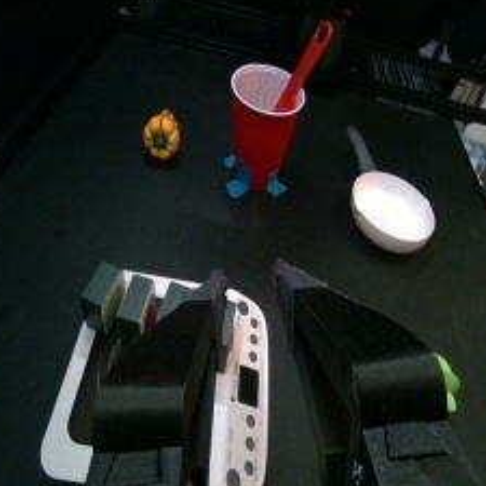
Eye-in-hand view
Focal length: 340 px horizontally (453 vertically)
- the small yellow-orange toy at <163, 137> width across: 0.053 meters
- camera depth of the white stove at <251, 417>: 0.300 meters
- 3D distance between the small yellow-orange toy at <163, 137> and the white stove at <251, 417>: 0.325 meters
